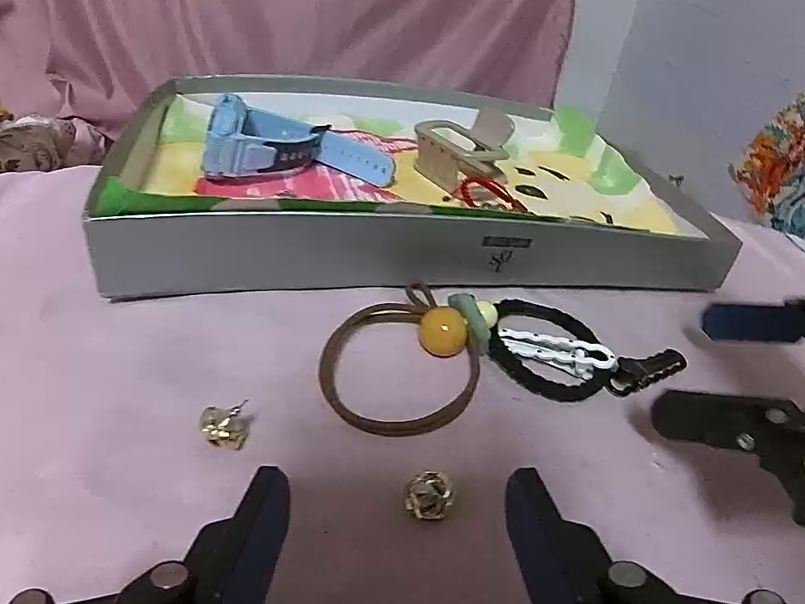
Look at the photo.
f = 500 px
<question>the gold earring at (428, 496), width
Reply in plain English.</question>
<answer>The gold earring at (428, 496): about 1.4 centimeters.</answer>
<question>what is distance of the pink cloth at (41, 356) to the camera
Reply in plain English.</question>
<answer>Looks like 14.6 centimeters.</answer>
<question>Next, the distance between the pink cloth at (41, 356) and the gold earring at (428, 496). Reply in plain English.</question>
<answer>Close to 14.2 centimeters.</answer>
